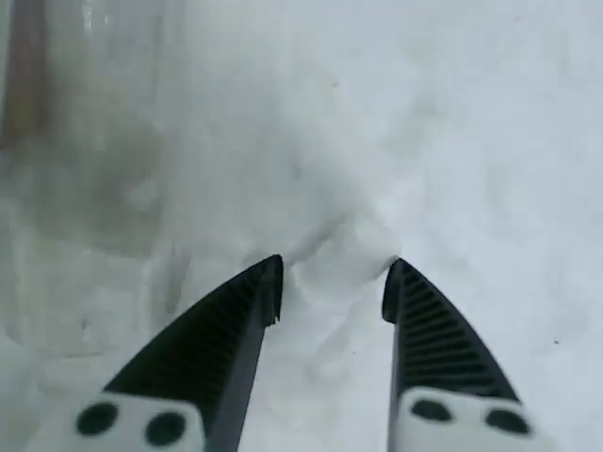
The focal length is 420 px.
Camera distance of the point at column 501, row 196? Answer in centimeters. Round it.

roughly 12cm

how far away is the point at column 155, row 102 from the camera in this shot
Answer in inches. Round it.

roughly 5in

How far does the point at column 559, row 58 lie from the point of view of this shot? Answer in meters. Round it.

roughly 0.11m

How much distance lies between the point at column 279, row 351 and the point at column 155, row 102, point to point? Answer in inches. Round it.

roughly 4in

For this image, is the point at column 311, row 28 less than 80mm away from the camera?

no

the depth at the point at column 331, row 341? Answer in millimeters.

roughly 153mm

